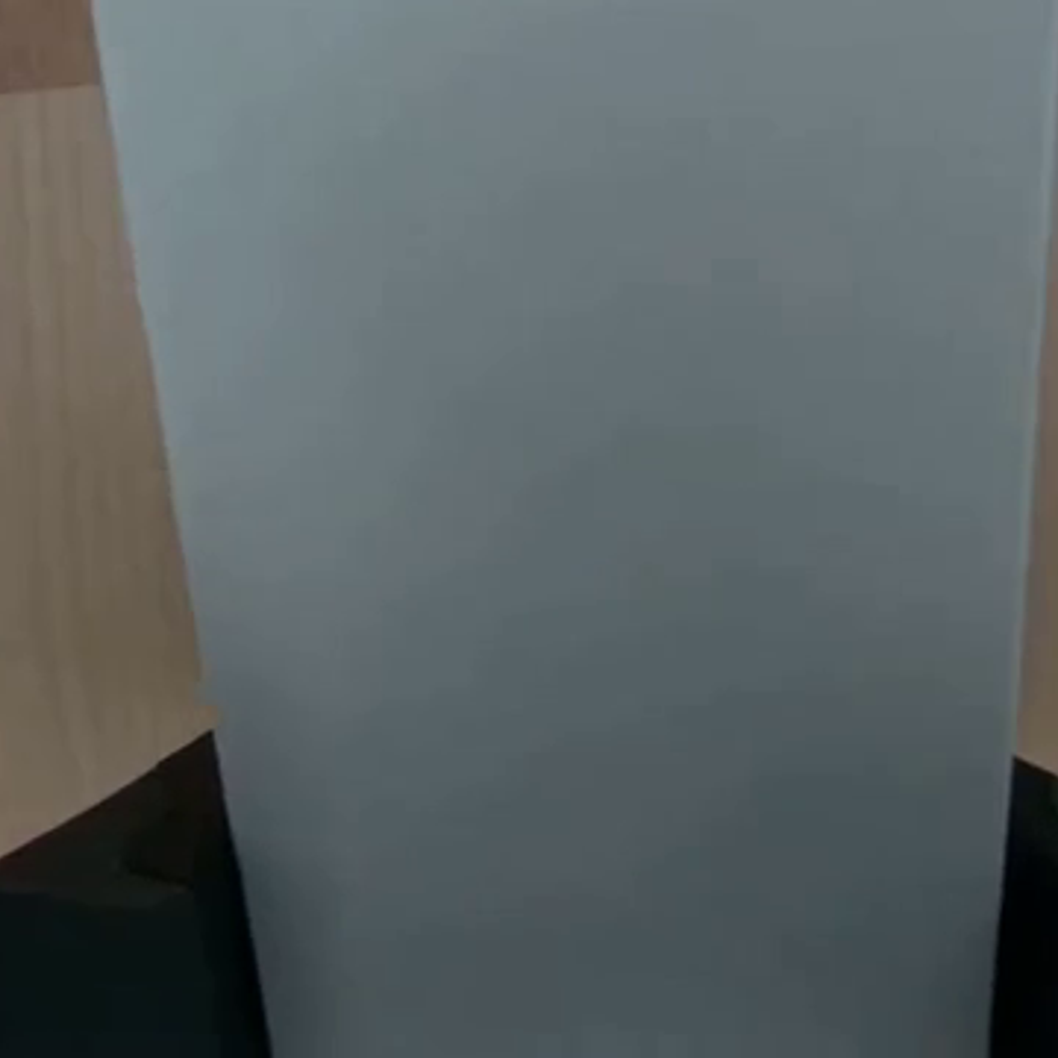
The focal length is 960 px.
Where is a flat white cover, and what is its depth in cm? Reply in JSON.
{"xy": [580, 530], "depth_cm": 6.1}
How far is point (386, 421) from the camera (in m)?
0.06
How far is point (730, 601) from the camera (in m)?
0.06
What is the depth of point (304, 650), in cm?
6.4
